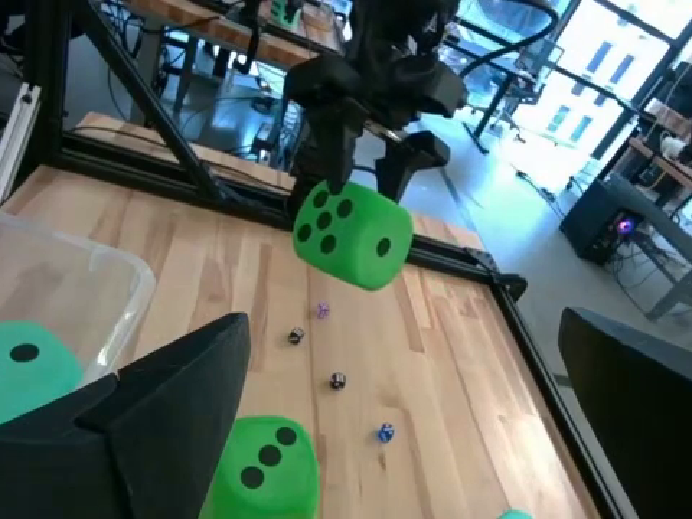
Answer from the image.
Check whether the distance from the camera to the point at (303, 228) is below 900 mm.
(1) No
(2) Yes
(2) Yes
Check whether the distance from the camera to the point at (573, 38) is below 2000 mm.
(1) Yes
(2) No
(2) No
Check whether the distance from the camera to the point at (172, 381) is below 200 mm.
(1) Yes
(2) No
(1) Yes
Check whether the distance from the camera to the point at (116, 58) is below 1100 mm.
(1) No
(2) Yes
(2) Yes
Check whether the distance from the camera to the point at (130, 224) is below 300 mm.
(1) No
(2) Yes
(1) No
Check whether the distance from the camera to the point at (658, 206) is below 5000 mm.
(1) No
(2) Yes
(2) Yes
